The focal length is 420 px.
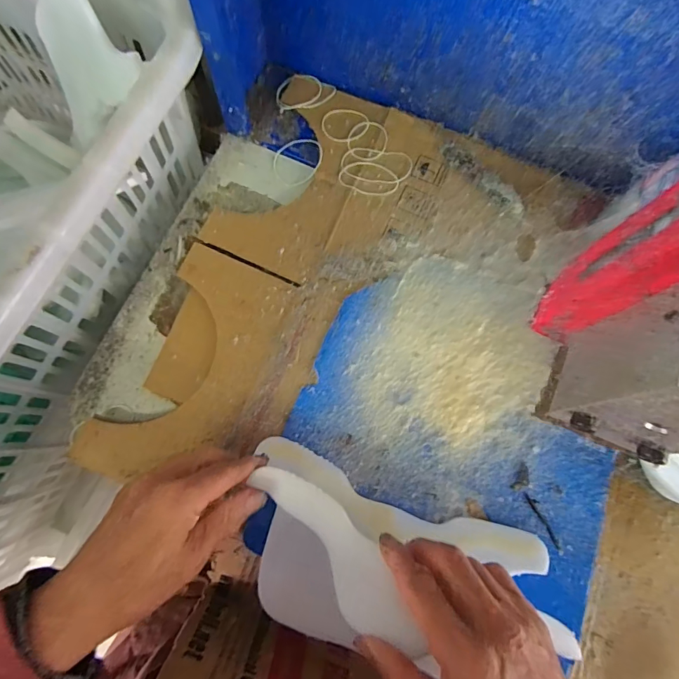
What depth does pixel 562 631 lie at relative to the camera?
304mm

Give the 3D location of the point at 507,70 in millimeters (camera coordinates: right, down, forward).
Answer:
(159, -256, 398)

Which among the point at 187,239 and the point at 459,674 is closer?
the point at 459,674

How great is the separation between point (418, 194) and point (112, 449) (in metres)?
0.408

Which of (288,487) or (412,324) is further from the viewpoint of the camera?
(412,324)

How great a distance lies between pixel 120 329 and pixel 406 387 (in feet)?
0.979

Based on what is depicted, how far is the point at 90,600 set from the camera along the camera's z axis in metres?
0.240

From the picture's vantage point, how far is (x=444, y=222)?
1.517 ft

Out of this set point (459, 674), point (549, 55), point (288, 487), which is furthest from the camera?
point (549, 55)

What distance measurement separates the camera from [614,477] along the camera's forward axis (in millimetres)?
404

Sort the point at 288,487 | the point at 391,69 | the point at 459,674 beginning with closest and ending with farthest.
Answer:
the point at 459,674, the point at 288,487, the point at 391,69

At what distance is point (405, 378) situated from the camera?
1.356ft

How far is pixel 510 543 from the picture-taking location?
0.378 meters

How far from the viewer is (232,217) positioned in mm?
449

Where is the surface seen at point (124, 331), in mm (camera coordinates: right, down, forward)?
(-223, -9, 428)

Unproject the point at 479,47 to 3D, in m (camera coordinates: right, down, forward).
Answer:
(0.129, -0.272, 0.387)

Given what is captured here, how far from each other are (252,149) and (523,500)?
0.467 m

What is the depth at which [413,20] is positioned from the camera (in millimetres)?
390

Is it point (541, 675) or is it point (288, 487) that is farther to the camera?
point (288, 487)

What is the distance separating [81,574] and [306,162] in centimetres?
43.0

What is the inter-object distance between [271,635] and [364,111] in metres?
0.560

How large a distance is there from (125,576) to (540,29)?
512mm

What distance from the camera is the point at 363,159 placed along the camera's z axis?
1.548 ft
